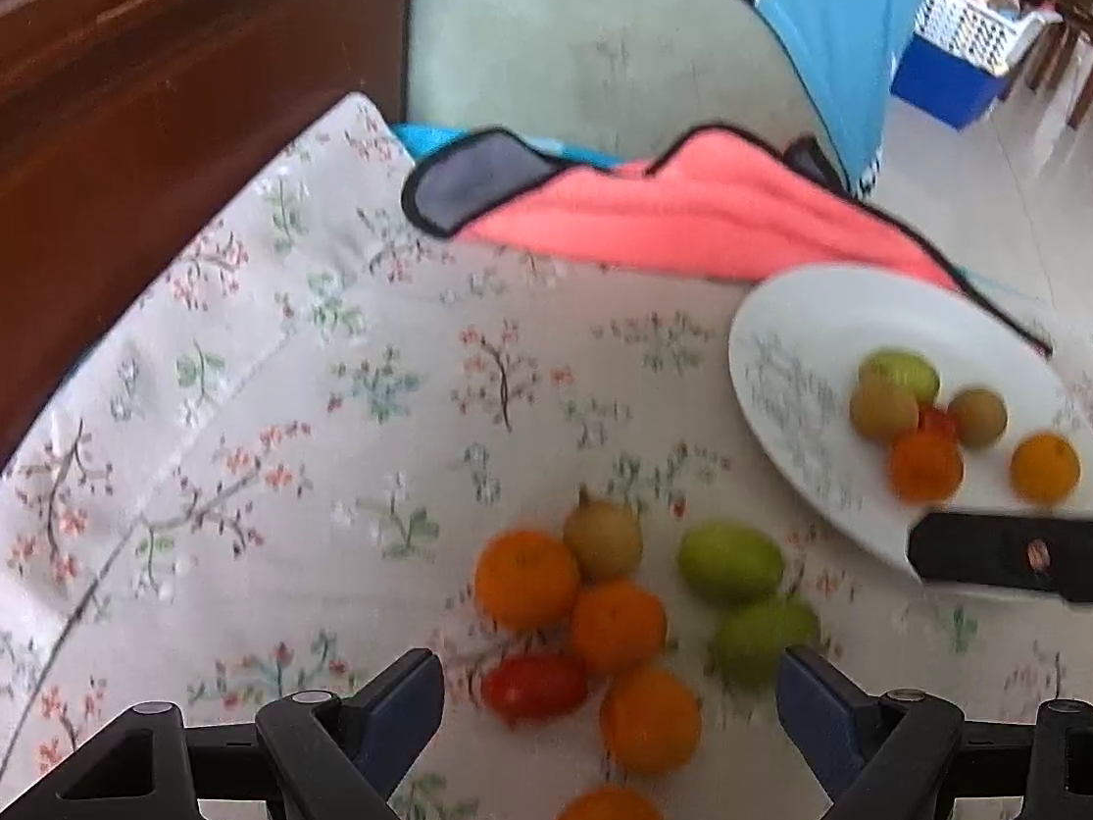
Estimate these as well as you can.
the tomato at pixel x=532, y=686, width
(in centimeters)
2.1 cm

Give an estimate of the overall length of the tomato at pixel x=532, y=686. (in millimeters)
32 mm

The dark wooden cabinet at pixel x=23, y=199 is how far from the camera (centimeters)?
17.6 cm

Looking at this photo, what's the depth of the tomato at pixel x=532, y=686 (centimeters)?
20.5 cm

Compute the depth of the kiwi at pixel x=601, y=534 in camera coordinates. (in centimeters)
23.5 cm

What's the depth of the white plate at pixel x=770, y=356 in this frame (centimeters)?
31.8 cm

